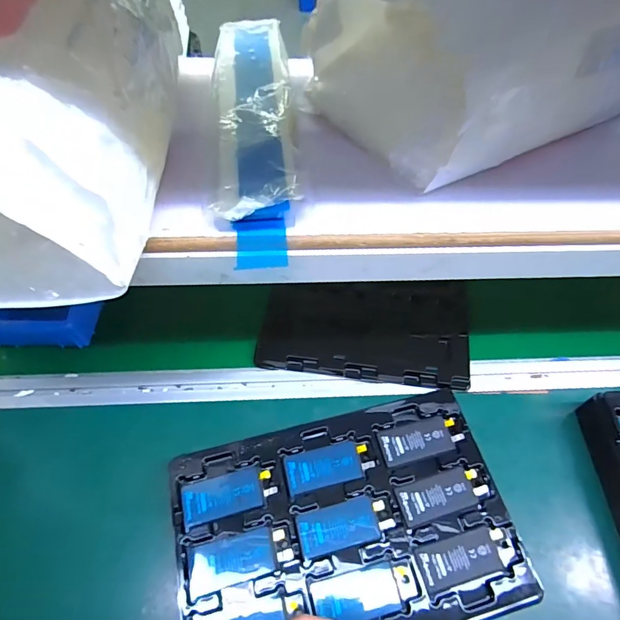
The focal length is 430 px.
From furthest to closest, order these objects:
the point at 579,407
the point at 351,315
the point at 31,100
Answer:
the point at 351,315 > the point at 579,407 > the point at 31,100

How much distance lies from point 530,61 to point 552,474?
1.390 ft

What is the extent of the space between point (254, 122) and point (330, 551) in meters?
0.425

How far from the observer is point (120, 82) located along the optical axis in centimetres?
32.6

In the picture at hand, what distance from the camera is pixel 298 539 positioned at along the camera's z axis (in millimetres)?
420

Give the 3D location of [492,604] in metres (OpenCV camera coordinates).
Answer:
(0.175, 0.282, 0.381)

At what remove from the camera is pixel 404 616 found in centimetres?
37.2

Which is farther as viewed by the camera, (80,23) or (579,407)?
(579,407)

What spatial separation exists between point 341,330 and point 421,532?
0.295 meters

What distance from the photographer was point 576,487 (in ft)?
1.519

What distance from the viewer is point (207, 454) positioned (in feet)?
1.542

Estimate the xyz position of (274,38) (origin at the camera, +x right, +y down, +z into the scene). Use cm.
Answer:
(-3.8, -31.5, 53.1)

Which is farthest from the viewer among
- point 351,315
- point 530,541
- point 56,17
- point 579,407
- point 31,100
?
point 351,315

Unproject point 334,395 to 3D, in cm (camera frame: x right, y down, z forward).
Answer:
(3.4, 11.0, 53.4)

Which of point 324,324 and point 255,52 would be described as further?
point 324,324

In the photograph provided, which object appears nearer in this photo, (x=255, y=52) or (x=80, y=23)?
(x=80, y=23)

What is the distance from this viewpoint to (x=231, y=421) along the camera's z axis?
0.580 m

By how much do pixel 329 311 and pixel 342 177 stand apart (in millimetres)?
257

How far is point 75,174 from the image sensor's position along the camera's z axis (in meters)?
0.281

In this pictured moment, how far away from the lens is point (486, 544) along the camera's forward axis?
41.2cm

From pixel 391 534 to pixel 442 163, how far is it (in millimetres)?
358

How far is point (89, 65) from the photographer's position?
30.3cm

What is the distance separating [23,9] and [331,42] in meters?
0.275
